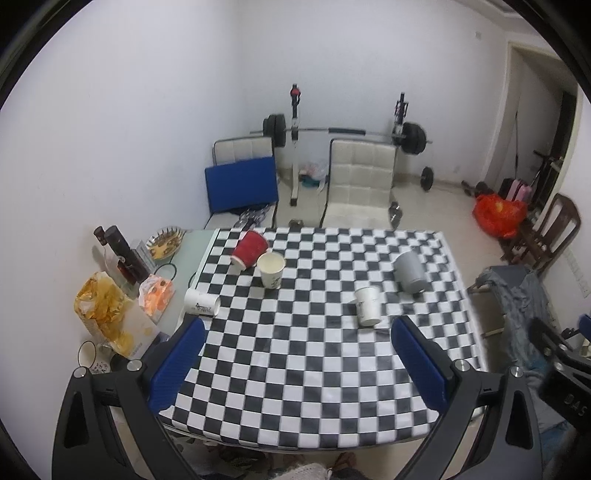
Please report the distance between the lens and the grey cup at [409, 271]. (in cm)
61.7
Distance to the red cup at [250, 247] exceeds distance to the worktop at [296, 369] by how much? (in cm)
19.7
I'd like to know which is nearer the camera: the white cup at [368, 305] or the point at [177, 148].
white cup at [368, 305]
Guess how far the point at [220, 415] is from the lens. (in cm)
42.2
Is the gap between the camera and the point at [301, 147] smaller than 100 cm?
Nope
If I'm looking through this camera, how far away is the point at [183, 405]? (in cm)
42.8
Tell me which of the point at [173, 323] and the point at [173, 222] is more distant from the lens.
point at [173, 222]
